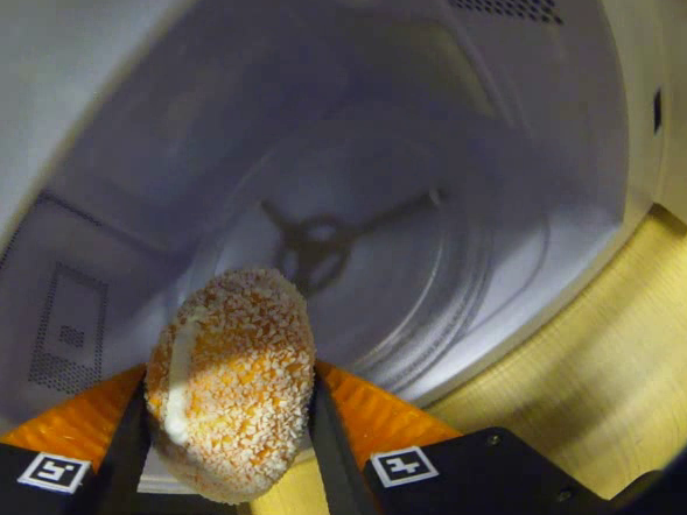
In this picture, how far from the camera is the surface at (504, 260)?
About 0.197 m.
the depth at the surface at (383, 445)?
About 0.093 m.
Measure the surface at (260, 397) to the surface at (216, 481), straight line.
About 0.038 m.
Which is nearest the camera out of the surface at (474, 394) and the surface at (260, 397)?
The surface at (260, 397).
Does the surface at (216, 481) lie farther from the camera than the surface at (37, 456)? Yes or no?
Yes.
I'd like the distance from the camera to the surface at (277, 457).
About 0.103 m.
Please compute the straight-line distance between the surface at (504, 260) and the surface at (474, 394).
About 0.090 m.
